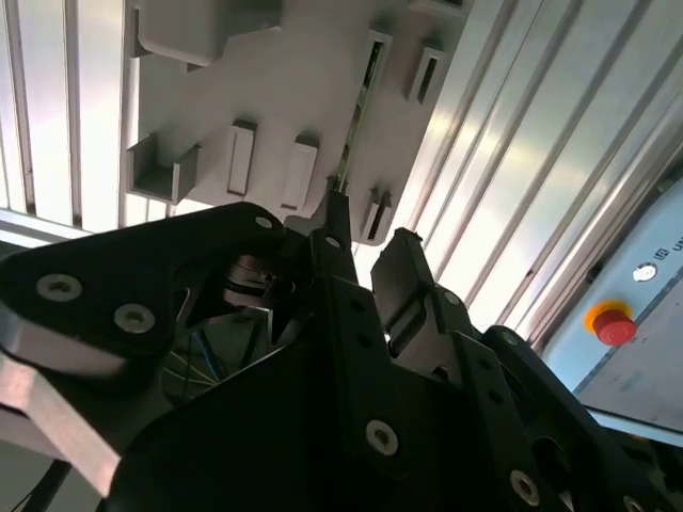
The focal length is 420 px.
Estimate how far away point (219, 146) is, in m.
0.318
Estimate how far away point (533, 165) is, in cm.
32.3
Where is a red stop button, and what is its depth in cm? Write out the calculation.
Pixel: (615, 330)
Opposite edges: (601, 340), (626, 315)
Span in pixels = √((626 - 601)² + (340 - 315)²) = 35 px
Real span ≈ 2.7 cm
Distance from the camera = focal length × real span / span in pixels = 420 × 2.7 / 35 = 32.4 cm
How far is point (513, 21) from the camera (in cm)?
27.3
